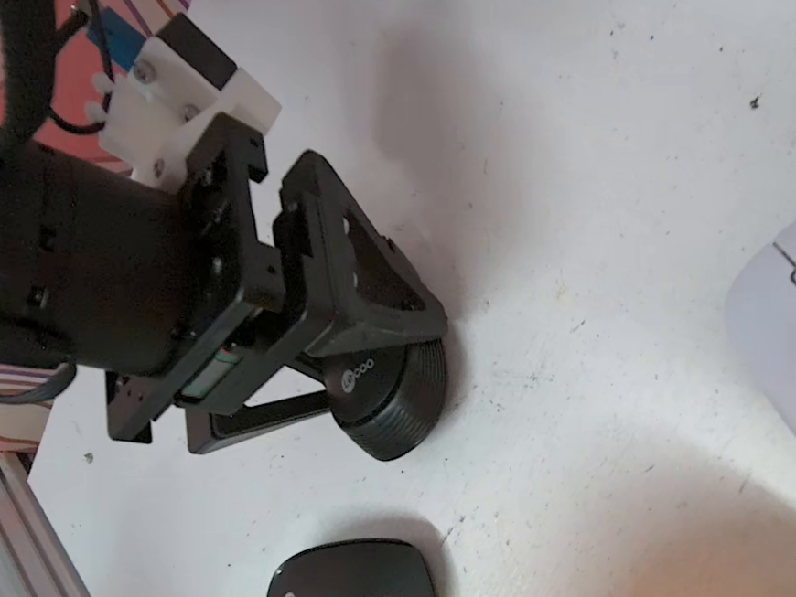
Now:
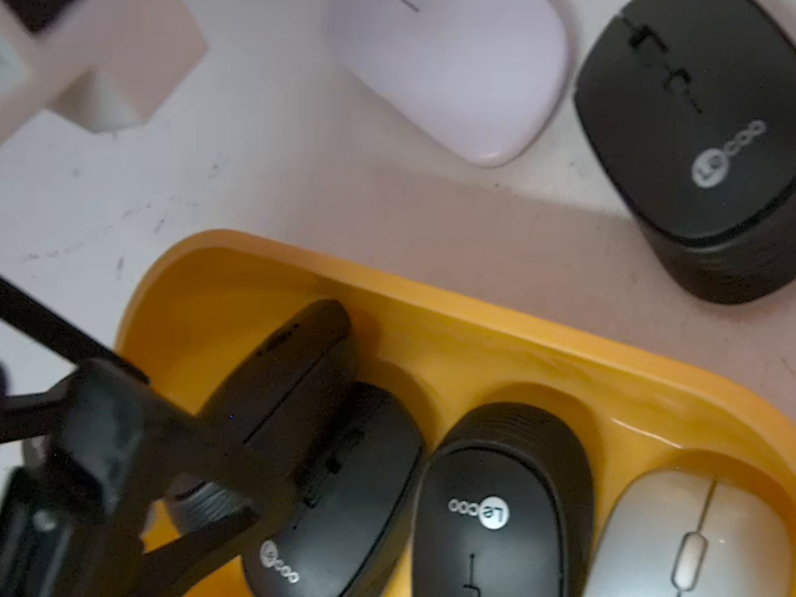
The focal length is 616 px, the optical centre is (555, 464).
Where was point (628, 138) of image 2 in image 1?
out of view
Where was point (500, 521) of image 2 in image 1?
out of view
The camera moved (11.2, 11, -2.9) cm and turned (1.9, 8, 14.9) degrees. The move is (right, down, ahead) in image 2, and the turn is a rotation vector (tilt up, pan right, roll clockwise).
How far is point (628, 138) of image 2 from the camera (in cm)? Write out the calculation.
Match in image 1: out of view, so can't triangulate
Estimated depth ≈ 18.2 cm
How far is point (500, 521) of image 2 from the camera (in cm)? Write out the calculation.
Match in image 1: out of view, so can't triangulate
Estimated depth ≈ 19.4 cm
